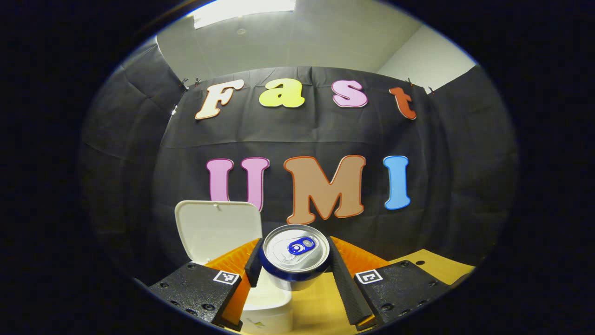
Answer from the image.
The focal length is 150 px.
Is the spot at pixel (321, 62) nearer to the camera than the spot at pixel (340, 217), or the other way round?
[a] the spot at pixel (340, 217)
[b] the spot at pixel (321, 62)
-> a
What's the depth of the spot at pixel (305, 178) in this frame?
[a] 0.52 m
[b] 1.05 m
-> a
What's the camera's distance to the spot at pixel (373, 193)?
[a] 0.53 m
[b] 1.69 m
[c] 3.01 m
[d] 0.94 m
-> a
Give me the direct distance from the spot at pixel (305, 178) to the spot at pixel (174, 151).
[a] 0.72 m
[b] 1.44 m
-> a
